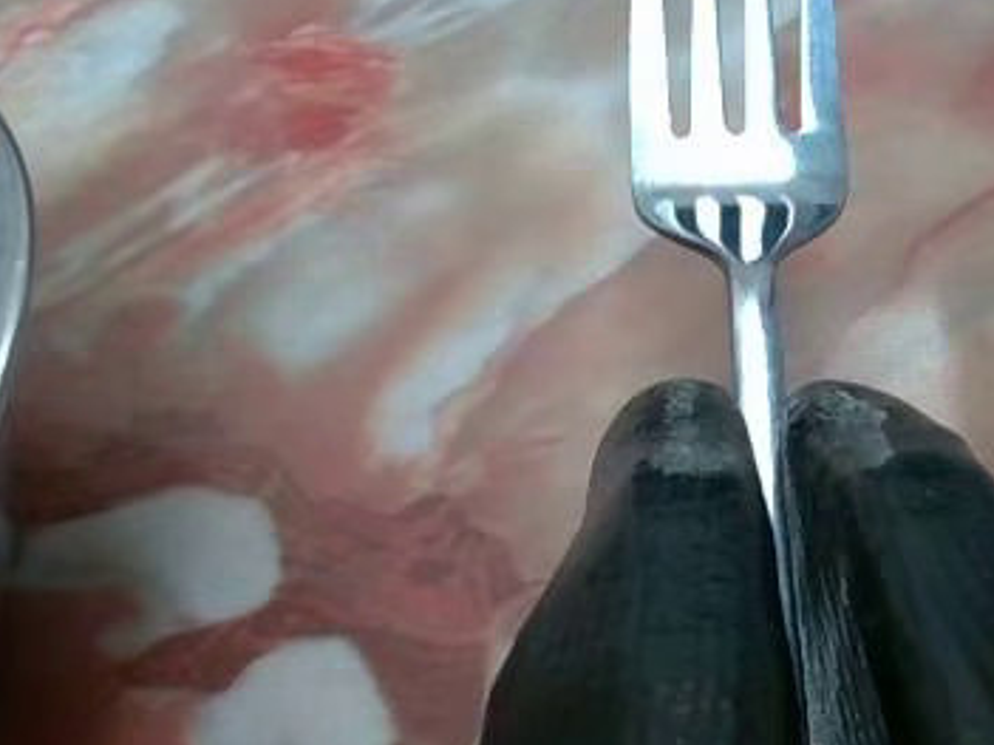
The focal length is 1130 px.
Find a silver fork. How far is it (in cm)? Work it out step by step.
Location: (746, 191)
Edges: (639, 211), (845, 203)
Size in the image = √((845 - 639)² + (211 - 203)²) = 206 px
True size ≈ 2.6 cm
Distance = focal length × true size / size in the image = 1130 × 2.6 / 206 = 14.3 cm
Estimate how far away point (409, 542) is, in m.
0.130
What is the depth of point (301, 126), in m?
0.204
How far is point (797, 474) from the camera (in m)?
0.091
